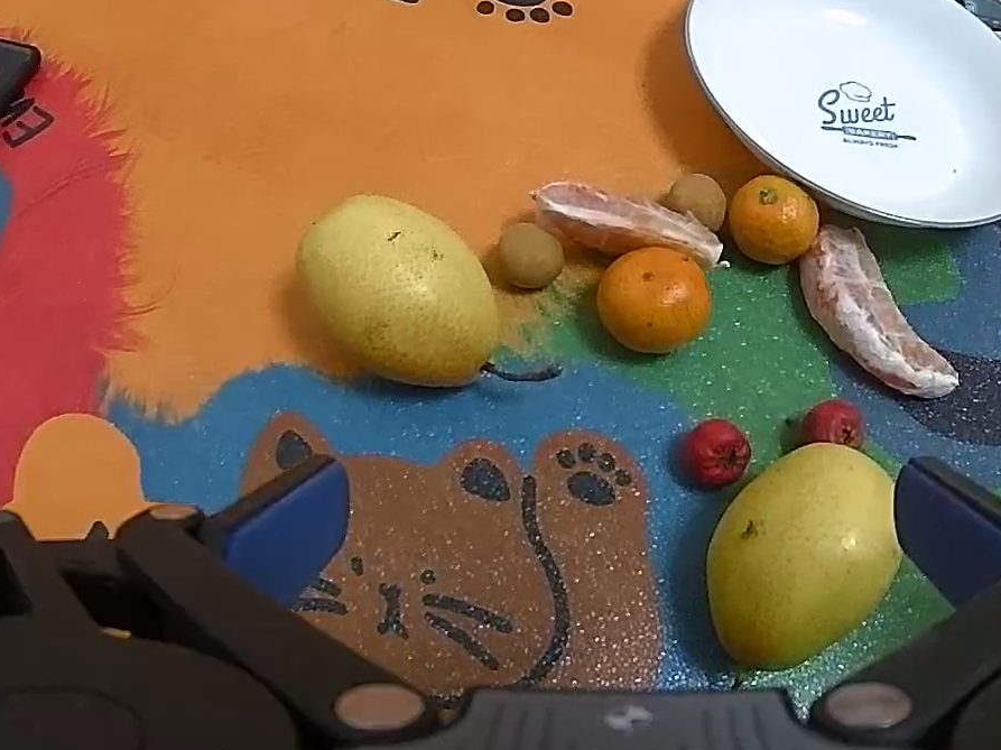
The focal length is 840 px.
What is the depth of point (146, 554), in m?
0.079
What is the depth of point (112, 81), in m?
0.381
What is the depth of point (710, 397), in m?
0.331
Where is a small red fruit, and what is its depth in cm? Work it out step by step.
Pixel: (711, 455)
Edge pixels: (682, 470), (746, 438)
Span in pixels = √((746 − 682)² + (470 − 438)²) = 72 px
Actual span ≈ 2.6 cm
Distance = focal length × actual span ÷ span in pixels = 840 × 2.6 ÷ 72 = 30.3 cm
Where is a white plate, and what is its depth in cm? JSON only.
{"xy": [847, 71], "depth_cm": 45.4}
